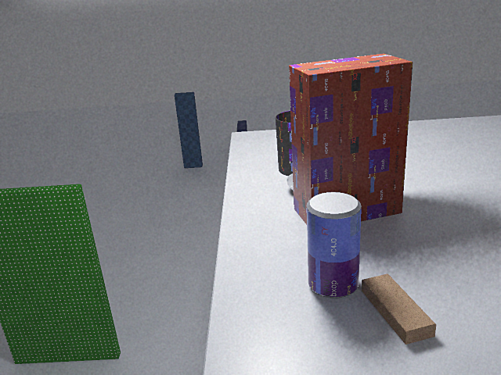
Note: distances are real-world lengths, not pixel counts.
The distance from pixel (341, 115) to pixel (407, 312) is 30 cm.
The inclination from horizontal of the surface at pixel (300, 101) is 90°.
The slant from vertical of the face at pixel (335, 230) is 0°.
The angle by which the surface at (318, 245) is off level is 90°.
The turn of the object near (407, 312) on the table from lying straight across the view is 74°.
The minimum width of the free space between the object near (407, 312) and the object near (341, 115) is 17 cm.
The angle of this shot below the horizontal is 25°.
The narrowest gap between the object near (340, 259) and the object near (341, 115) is 11 cm.
